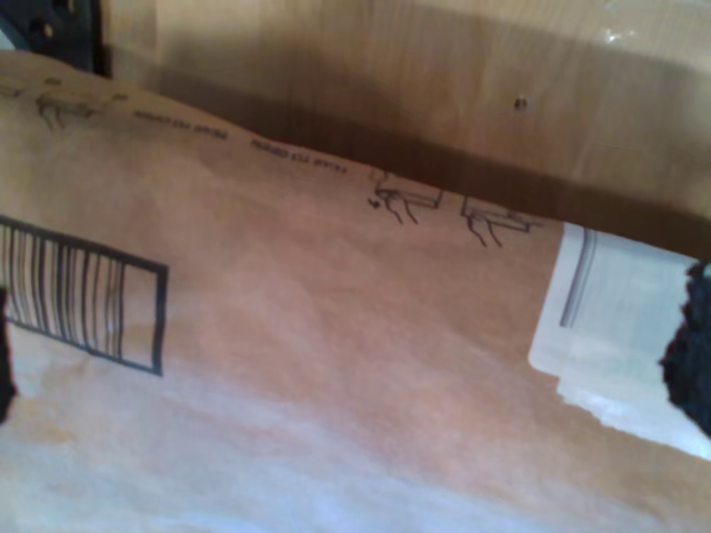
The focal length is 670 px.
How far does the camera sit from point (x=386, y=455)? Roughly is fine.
I'd say 0.19 m.

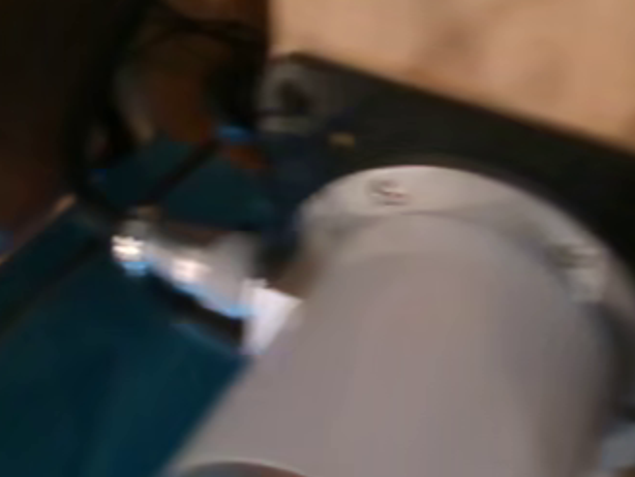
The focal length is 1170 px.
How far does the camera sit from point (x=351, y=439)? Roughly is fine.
I'd say 0.25 m.

